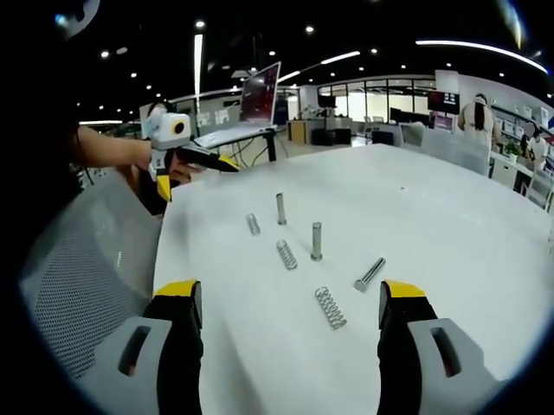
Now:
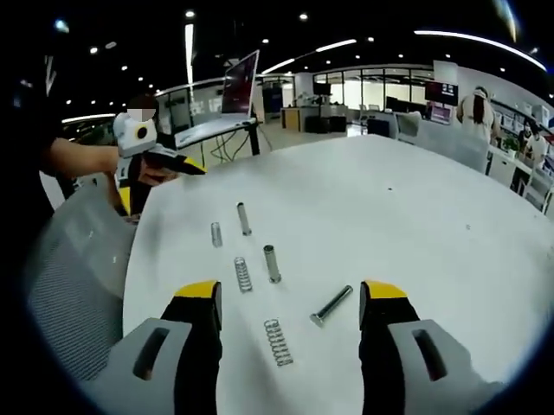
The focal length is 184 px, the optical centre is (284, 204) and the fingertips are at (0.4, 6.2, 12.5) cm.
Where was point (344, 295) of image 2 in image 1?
[379, 265]
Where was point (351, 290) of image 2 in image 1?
[384, 262]
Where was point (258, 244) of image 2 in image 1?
[295, 230]
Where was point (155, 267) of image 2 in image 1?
[188, 256]
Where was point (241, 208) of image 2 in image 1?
[280, 198]
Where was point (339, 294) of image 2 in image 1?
[375, 264]
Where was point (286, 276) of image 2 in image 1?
[326, 254]
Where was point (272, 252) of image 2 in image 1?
[319, 230]
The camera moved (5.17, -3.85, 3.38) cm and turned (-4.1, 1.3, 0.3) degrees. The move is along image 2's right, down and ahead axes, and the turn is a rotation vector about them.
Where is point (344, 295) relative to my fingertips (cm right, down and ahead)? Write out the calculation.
In image 1: (379, 265)
Lens distortion: too large to triangulate
Depth by eye ~ 18.1 cm
Right of the camera ~ 6.7 cm
Down from the camera ~ 10.4 cm
From the fingertips = (right, down, depth) - fingertips = (6.7, 10.4, 18.1) - (0.4, 6.2, 12.5) = (6.3, 4.2, 5.6) cm
If I closed now, would that point be between the fingertips? no
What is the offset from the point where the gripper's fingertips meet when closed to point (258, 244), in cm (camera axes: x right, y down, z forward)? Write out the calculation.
In image 1: (295, 230)
Lens distortion: small
Without the rotation = (295, 230) rotated by (4.1, -1.3, -0.3) degrees = (291, 217)
Disparity in x = 291 - 258 = 33 px
Pixels from centre = 291 - 284 = 7 px
Depth = (focal length * move right - pixels from centre * move ahead) / disparity = (184 * 5.17 - 7 * 3.38) / 33 = (951.28 - 23.66) / 33 = 927.62 / 33 = 28.1 cm
Right of the camera ~ -4.1 cm
Down from the camera ~ 6.3 cm
From the fingertips = (right, down, depth) - fingertips = (-4.1, 6.3, 28.1) - (0.4, 6.2, 12.5) = (-4.5, 0.1, 15.6) cm
If I closed now, would that point be between the fingertips? no
